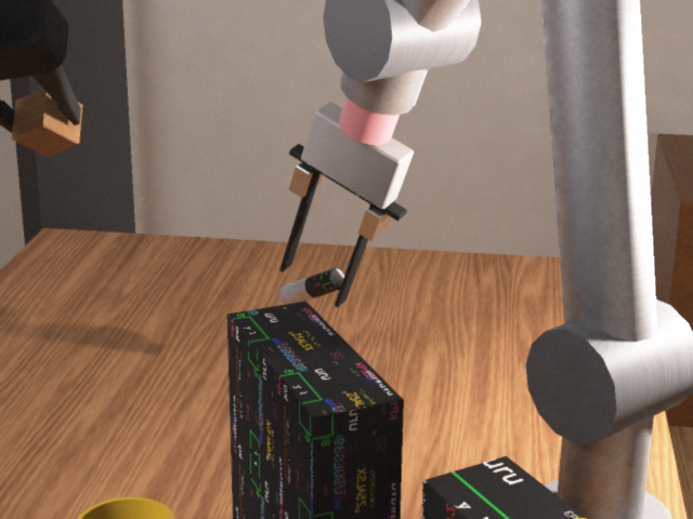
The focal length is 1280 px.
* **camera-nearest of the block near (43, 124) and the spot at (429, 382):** the block near (43, 124)
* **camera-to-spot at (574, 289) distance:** 35.2 in
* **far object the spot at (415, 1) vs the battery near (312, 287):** the battery near (312, 287)
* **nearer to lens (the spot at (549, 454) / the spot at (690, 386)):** the spot at (690, 386)
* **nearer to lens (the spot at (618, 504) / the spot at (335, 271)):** the spot at (618, 504)
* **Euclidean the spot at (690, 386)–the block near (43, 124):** 19.6 in
